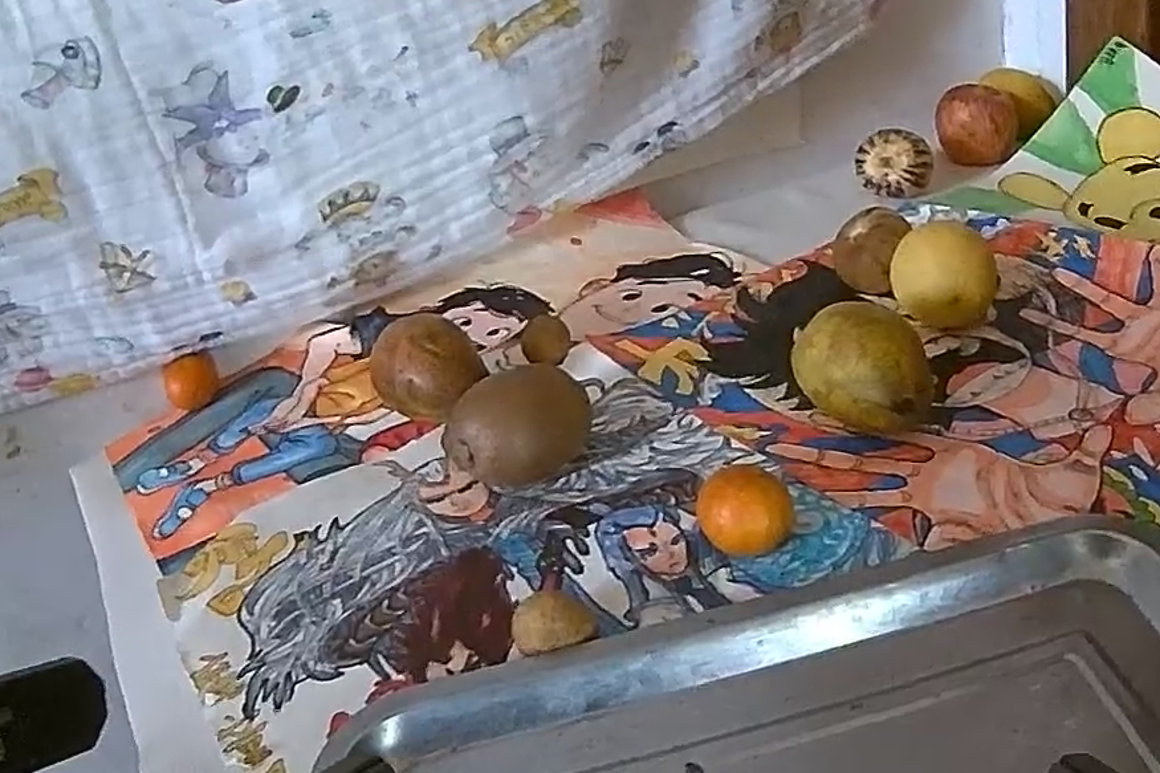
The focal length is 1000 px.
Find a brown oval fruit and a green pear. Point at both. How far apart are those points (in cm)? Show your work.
Brown oval fruit: pixel (426, 367), depth: about 44.8 cm
Green pear: pixel (863, 367), depth: about 39.8 cm
Difference across the image: about 19.6 cm
Depth difference = 44.8 - 39.8 = 5.0 cm
Straight-line distance = sqrt(difference across the image^2 + depth difference^2) = sqrt(19.6^2 + 5.0^2) = 20.2 cm
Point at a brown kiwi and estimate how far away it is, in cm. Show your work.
Location: (519, 427)
Edges: (444, 450), (591, 406)
Size in the image = sqrt((591 - 444)^2 + (450 - 406)^2) = 153 px
True size: about 6.5 cm
Distance = focal length * true size / size in the image = 1000 * 6.5 / 153 = 42.5 cm
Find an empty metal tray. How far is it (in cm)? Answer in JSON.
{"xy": [843, 659], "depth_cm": 32.5}
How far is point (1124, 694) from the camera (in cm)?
29.6
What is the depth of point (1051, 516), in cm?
37.1
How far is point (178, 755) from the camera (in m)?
0.309
